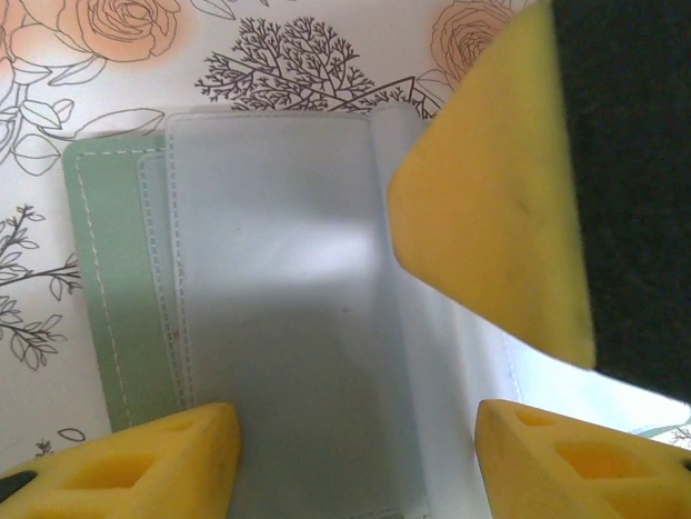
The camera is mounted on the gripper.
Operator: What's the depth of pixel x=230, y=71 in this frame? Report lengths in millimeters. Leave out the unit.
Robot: 114
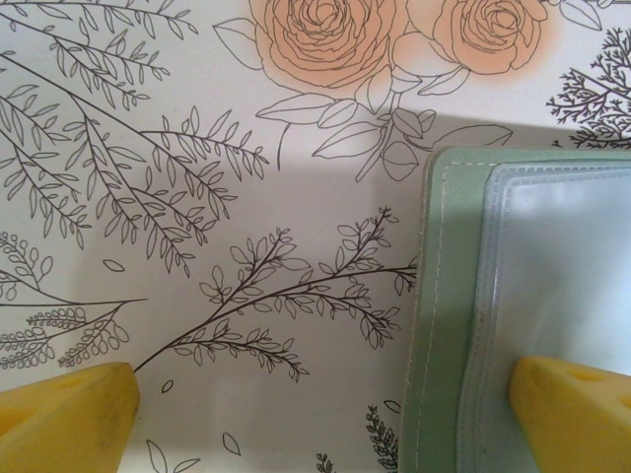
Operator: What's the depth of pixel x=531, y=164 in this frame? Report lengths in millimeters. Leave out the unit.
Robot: 83
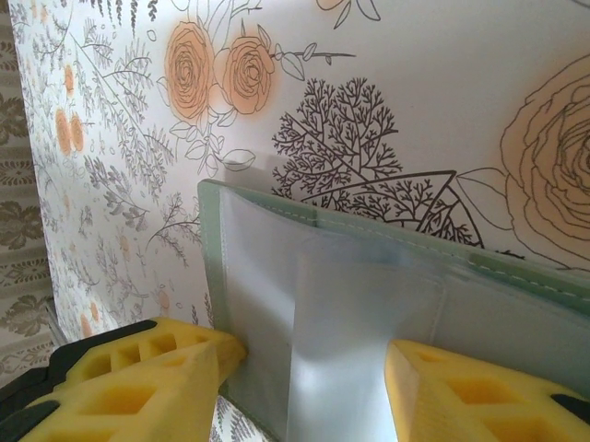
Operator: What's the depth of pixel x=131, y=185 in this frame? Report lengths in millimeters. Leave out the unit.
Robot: 217
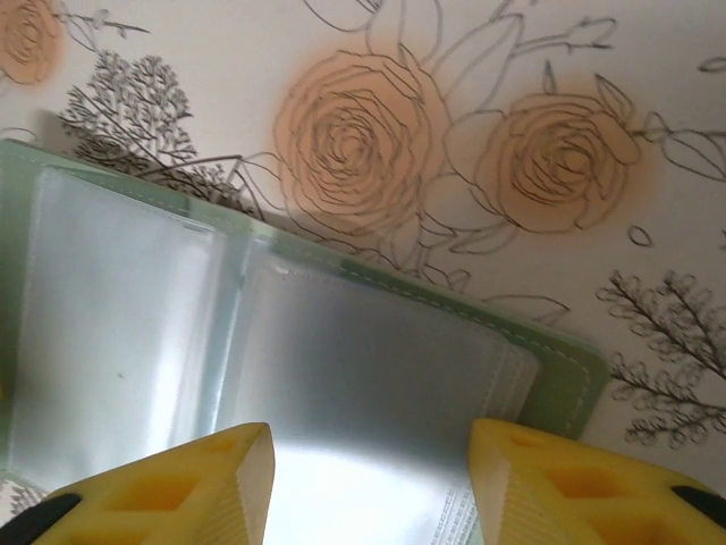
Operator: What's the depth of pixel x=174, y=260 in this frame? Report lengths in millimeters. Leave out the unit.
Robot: 110
